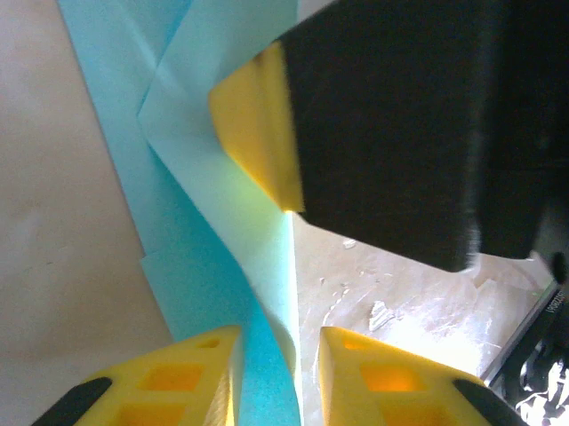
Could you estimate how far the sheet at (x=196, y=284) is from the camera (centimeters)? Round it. 10 cm
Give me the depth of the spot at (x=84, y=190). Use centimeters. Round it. 8 cm
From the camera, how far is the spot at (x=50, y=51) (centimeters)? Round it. 8 cm
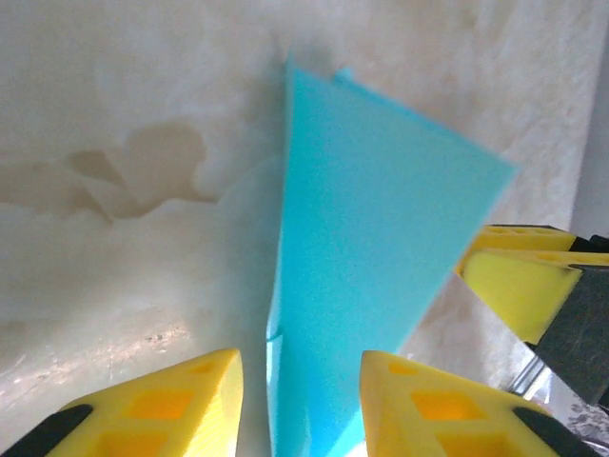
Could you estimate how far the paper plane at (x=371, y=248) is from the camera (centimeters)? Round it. 13 cm
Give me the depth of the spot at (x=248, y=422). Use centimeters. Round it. 16 cm
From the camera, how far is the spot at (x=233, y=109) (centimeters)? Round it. 13 cm
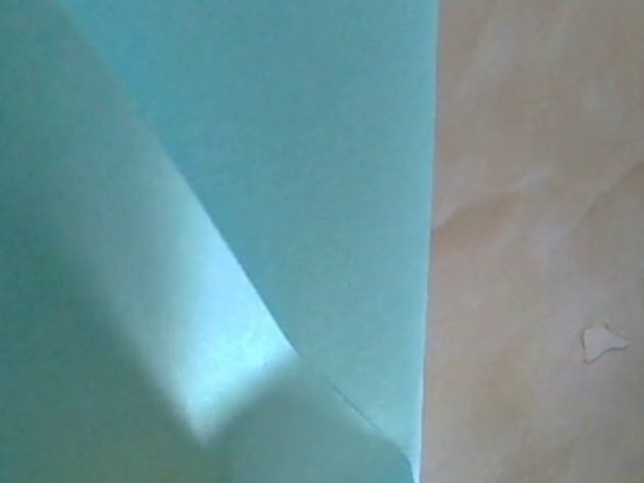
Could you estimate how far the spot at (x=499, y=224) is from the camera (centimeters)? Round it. 11 cm
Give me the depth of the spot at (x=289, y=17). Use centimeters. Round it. 8 cm
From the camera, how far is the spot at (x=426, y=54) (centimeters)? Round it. 9 cm
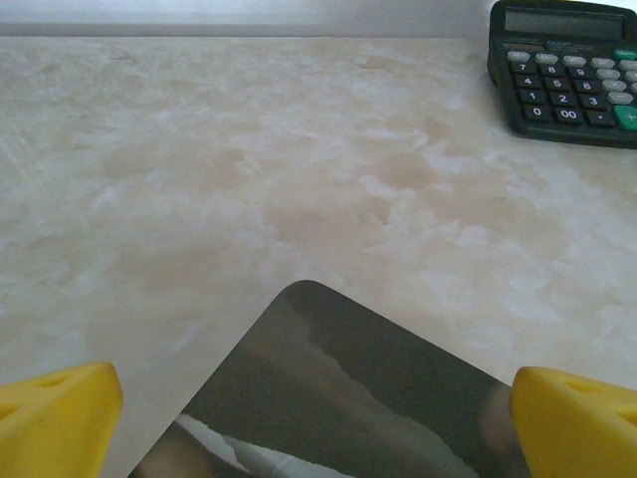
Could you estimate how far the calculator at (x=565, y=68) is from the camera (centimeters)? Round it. 30 cm
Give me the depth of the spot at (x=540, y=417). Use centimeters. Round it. 8 cm
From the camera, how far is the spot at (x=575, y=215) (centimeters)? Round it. 23 cm
